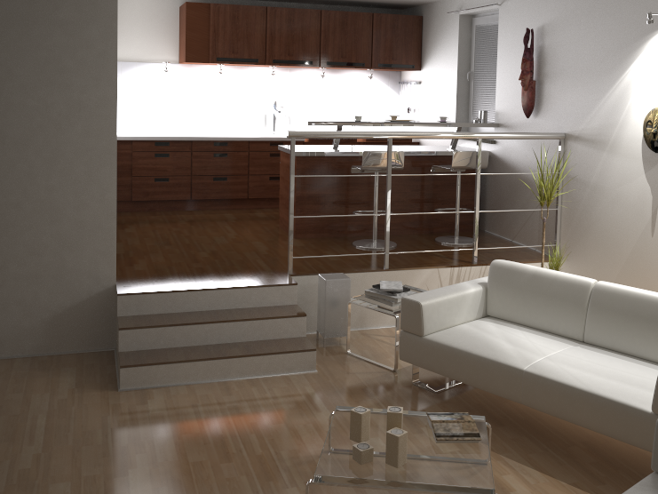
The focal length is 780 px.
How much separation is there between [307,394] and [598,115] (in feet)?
9.96

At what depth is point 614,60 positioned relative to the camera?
18.2 ft

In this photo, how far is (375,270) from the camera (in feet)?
19.5

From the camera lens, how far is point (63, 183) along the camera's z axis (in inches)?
204

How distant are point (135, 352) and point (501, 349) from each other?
224 centimetres

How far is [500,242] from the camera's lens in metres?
7.11

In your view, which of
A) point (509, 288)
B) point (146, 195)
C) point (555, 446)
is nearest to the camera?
point (555, 446)

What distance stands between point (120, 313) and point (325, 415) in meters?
1.59

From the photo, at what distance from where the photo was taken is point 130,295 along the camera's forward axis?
521cm

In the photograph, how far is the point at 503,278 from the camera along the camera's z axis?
4.96 m

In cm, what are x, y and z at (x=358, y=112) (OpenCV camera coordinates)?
(36, -165, 941)

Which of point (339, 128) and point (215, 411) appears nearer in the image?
point (215, 411)

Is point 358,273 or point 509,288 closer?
point 509,288

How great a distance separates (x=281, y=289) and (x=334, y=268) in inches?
24.1

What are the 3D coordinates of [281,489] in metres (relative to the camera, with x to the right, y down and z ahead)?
(-0.21, 1.08, 3.72)

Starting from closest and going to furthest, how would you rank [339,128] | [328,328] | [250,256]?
[328,328], [250,256], [339,128]

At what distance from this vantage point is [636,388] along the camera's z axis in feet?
12.7

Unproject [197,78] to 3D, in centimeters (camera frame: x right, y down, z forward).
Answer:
(-150, -192, 878)

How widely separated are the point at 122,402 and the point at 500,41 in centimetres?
466

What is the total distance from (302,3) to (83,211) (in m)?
4.73

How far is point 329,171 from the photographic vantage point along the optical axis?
23.1 feet

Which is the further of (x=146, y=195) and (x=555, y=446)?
(x=146, y=195)

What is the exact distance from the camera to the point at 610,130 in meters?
5.66
